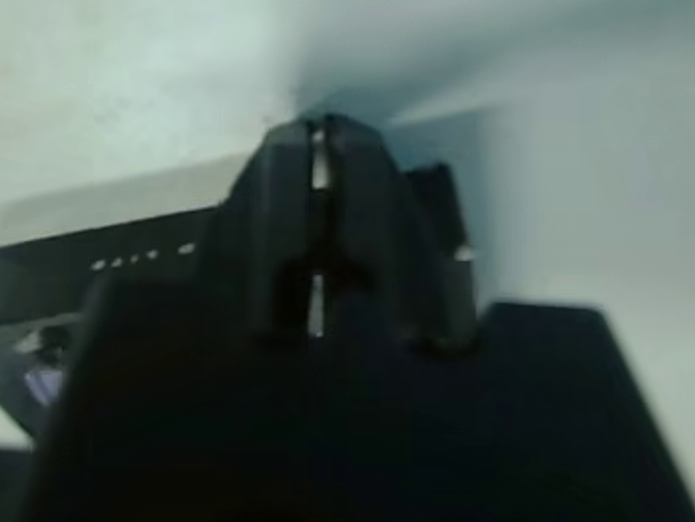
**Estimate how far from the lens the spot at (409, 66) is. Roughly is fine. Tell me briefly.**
Roughly 106 millimeters.

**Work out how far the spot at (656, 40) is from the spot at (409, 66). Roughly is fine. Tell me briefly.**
Roughly 44 millimeters in a straight line.

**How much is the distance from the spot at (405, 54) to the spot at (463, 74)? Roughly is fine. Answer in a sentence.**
I get 12 millimeters.

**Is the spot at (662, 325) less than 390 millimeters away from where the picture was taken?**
Yes.

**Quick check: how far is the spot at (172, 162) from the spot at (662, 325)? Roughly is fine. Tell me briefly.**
About 128 millimeters apart.

